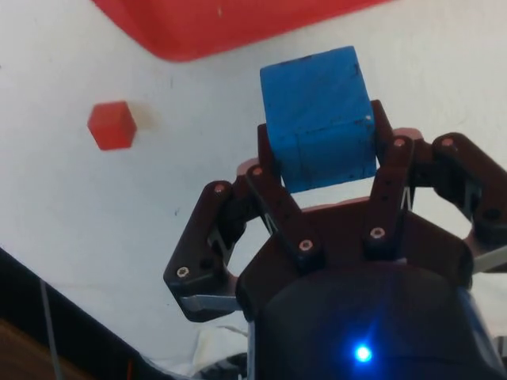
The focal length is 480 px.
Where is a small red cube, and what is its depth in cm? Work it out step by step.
Position in the image: (112, 124)
Opposite edges: (109, 103), (114, 149)
Size in the image = sqrt((114 - 109)^2 + (149 - 103)^2) = 46 px
Real size: about 3.9 cm
Depth = focal length * real size / size in the image = 480 * 3.9 / 46 = 40.7 cm
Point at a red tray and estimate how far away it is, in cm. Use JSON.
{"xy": [178, 29], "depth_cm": 36.4}
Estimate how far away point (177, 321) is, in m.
0.728
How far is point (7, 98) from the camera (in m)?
0.419
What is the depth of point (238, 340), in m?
0.746
